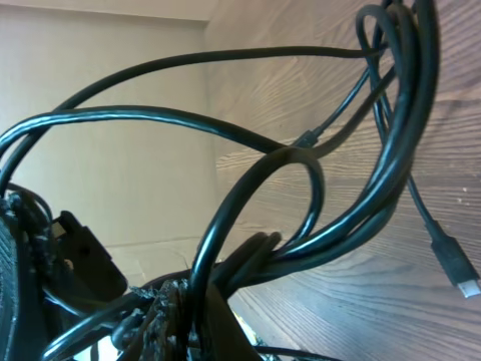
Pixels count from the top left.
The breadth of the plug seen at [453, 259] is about 2 centimeters.
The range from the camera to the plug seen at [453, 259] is 29 centimeters.
